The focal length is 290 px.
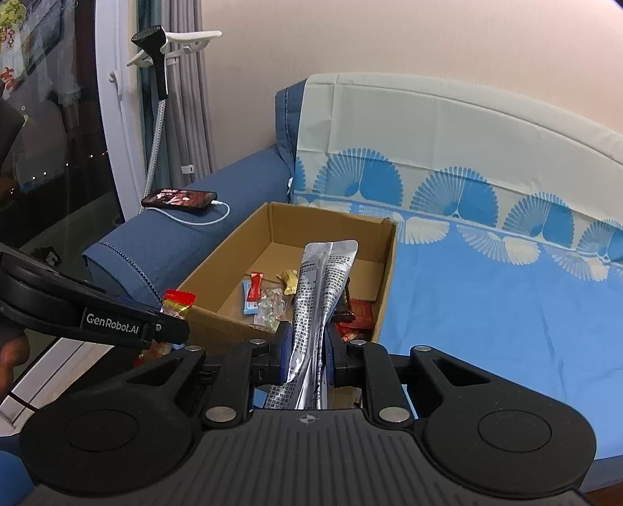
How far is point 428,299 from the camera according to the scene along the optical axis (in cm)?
54.4

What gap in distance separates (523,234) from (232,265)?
31.56 inches

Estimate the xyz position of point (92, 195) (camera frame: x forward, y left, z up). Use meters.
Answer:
(0.998, 0.947, 0.255)

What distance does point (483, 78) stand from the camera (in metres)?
0.68

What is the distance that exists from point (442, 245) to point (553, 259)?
359 mm

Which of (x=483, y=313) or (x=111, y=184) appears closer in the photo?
(x=483, y=313)

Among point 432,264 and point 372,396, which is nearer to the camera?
point 372,396

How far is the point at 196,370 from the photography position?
79 mm

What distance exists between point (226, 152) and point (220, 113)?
6.85 inches

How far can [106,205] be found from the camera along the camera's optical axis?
3.480ft

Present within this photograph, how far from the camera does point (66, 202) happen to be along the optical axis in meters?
0.91

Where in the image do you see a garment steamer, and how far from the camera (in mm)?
(156,67), 682 mm

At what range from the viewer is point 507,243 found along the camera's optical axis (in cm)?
69.0

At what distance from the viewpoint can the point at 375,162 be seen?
0.79m

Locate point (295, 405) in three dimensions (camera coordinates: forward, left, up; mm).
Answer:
(101, 6, -57)

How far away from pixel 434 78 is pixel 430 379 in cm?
85.0

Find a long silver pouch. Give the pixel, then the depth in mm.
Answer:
(319,311), 127 mm

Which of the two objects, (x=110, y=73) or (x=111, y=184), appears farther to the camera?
(x=111, y=184)

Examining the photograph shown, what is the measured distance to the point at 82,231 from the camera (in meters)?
1.00
